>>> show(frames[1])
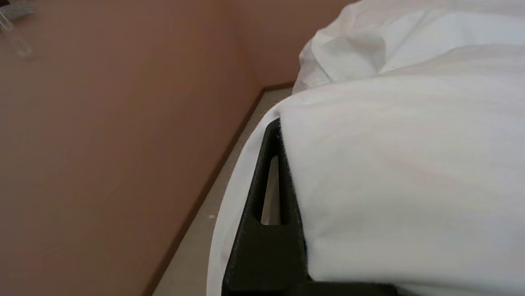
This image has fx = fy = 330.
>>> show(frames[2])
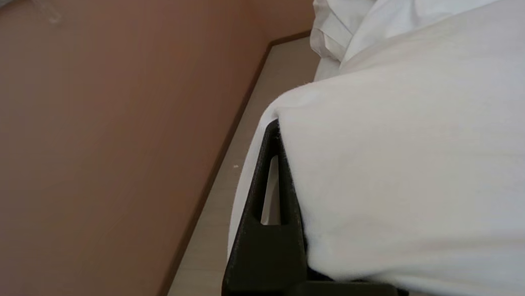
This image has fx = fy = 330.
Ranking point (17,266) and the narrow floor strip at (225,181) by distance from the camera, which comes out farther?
The narrow floor strip at (225,181), it's more distant.
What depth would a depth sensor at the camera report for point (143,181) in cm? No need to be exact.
Point (143,181) sits about 124 centimeters away.
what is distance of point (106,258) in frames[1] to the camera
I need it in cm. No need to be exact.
Close to 114 centimeters.
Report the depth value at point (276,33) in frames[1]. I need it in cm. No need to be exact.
It's about 203 centimeters away.
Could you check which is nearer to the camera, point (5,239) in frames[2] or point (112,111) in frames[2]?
The closer one is point (5,239) in frames[2].
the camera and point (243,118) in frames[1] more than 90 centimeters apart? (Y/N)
Y
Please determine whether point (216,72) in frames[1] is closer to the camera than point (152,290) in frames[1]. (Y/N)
N
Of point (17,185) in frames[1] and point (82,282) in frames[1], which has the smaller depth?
That would be point (17,185) in frames[1].
